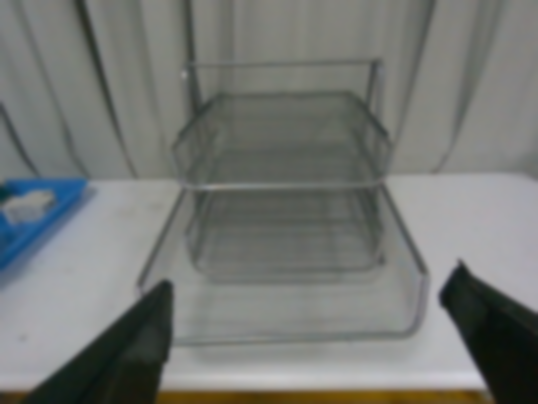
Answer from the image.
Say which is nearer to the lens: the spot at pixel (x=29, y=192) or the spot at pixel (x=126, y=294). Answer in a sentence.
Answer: It looks like the spot at pixel (x=126, y=294) is nearer.
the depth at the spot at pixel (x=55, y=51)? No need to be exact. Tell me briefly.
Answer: Somewhere near 58 cm.
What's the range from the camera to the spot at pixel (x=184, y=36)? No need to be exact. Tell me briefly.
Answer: Roughly 57 cm from the viewpoint.
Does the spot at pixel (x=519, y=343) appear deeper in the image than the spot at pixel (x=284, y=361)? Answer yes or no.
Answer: no
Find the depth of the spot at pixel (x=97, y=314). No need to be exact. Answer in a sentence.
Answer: It's 43 cm away.
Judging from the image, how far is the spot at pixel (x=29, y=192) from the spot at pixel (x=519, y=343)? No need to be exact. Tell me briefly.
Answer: Around 78 cm.
